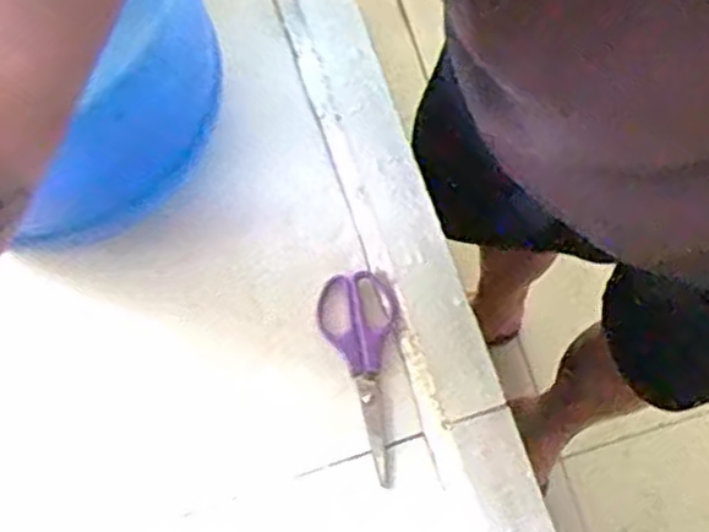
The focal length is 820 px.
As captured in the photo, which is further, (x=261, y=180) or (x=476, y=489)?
(x=261, y=180)

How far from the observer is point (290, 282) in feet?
1.99

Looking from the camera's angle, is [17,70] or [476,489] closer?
[17,70]

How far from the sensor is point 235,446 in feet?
1.89

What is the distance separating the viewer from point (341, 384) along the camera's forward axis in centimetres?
59.5

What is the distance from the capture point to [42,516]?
1.777ft

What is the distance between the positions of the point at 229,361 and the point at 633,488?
874 mm

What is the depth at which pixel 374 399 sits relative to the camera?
58.3 centimetres

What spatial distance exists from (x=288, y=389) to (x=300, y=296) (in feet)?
0.23

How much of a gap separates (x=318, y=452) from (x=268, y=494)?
4.5 centimetres

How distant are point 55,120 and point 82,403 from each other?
0.34m

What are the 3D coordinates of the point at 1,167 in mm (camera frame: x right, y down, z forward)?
(-116, -32, 269)

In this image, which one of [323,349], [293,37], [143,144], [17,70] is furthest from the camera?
[293,37]

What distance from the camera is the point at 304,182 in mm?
657

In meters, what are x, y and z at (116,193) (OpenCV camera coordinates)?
(-0.159, -0.049, 0.548)

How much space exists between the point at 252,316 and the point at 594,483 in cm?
83.3

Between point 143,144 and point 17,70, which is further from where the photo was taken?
point 143,144

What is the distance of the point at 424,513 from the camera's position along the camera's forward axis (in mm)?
571

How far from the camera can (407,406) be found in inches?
22.94

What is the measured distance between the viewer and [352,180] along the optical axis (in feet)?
2.04

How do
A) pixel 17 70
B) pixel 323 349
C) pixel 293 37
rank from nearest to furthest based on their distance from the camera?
pixel 17 70, pixel 323 349, pixel 293 37

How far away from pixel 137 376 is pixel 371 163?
0.23 m

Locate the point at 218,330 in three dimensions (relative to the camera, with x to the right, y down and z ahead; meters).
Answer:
(-0.098, 0.046, 0.590)
